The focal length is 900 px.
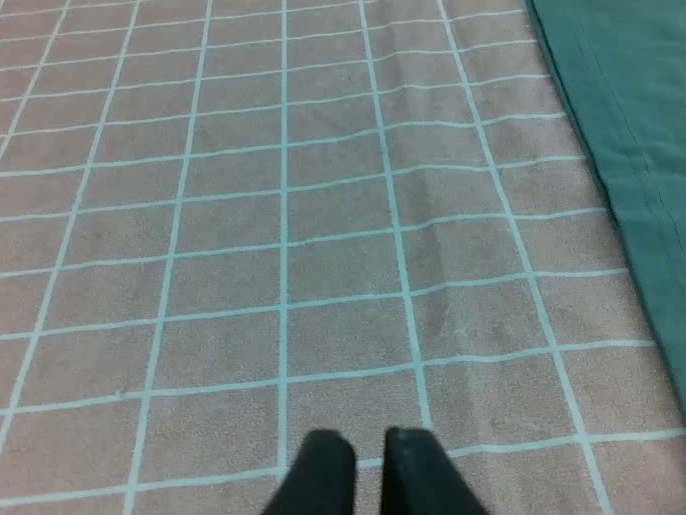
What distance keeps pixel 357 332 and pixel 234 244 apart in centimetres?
7.9

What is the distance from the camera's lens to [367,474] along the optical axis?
280mm

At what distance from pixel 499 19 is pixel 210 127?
18.1cm

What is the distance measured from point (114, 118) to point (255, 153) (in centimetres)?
9.0

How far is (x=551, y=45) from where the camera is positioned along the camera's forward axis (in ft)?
1.572

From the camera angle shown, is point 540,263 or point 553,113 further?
point 553,113

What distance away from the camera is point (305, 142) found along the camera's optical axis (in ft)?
1.431

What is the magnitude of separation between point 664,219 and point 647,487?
0.131 m

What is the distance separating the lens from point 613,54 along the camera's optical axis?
465 mm

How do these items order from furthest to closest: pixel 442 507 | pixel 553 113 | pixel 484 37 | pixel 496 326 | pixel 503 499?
pixel 484 37 → pixel 553 113 → pixel 496 326 → pixel 503 499 → pixel 442 507

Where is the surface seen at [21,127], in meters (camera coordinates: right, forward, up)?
(-0.168, 0.475, 0.068)

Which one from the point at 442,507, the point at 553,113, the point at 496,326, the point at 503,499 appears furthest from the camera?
the point at 553,113

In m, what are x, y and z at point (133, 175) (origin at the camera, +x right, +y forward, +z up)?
(-0.100, 0.430, 0.039)

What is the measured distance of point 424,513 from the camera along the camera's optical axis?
91 mm

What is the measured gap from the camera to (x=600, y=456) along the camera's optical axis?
10.85 inches

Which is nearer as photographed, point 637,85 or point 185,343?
point 185,343

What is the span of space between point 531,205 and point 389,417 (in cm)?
12.7

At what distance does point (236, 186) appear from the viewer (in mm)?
413

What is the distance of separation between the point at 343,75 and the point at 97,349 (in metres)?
0.217

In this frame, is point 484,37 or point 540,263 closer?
point 540,263

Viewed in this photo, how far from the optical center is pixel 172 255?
37.8 cm

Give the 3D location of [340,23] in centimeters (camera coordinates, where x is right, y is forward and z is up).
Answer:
(-0.2, 53.6, 13.8)

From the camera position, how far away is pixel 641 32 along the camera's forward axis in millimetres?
480
